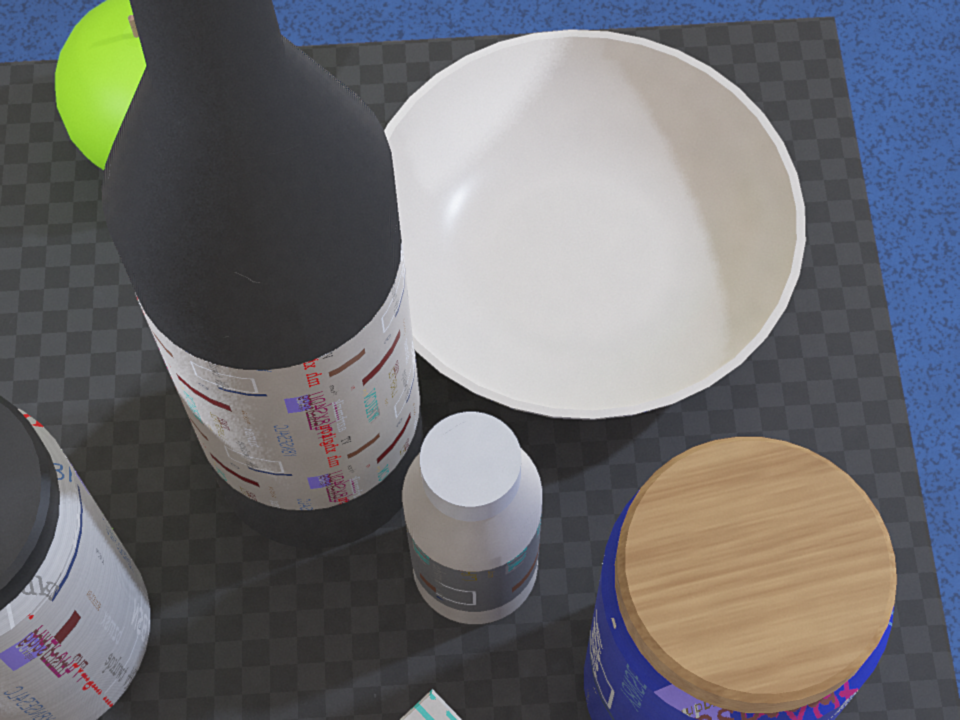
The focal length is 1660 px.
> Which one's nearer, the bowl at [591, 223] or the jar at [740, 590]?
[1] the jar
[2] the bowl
1
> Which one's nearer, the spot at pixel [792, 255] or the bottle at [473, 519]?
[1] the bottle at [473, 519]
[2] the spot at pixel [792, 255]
1
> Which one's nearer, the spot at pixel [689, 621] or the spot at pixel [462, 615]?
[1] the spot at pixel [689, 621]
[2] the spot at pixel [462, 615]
1
